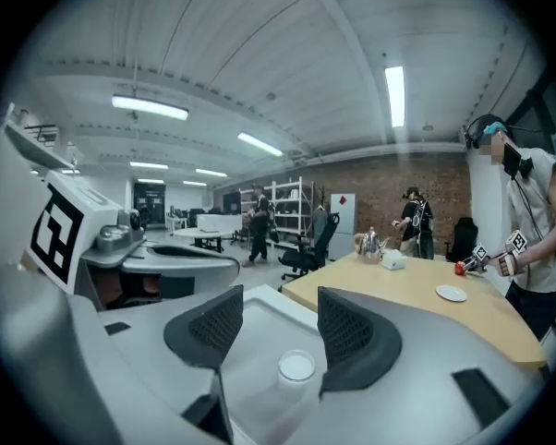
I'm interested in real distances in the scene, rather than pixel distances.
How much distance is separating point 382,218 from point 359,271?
8.989 ft

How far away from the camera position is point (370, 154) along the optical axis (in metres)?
2.590

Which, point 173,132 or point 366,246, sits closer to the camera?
point 366,246

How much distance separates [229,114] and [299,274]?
2.874 meters

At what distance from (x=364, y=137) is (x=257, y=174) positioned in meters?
3.789

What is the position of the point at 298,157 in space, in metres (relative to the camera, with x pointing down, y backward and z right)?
(-1.819, -3.650, 0.574)

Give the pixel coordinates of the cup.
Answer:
[296,366]

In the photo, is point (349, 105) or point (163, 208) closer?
point (349, 105)

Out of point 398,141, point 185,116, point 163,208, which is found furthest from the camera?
point 163,208

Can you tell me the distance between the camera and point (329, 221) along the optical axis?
73.35 inches

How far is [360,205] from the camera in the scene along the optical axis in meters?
2.994

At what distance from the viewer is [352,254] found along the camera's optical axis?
1.019 m

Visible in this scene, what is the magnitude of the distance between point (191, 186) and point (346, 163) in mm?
5755

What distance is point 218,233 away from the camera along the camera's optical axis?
201.0cm

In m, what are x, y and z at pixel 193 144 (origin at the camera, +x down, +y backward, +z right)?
(-2.038, -3.065, -2.227)

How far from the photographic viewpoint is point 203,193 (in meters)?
5.461

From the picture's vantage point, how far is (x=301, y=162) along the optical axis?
3.683m

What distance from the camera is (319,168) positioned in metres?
3.662
